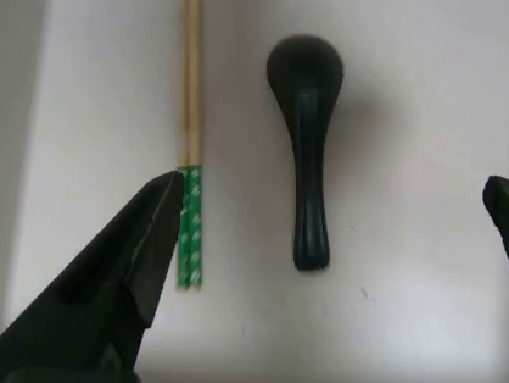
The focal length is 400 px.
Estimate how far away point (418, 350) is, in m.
0.254
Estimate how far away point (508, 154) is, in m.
0.263
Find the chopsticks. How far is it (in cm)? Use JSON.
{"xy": [193, 100], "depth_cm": 25.2}
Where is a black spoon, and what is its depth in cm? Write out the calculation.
Location: (307, 136)
Edge pixels: (305, 35), (305, 271)
Apparent span = 271 - 35 = 236 px
True span ≈ 14.7 cm
Depth = focal length * true span / apparent span = 400 * 14.7 / 236 = 24.9 cm
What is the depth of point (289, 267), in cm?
25.2
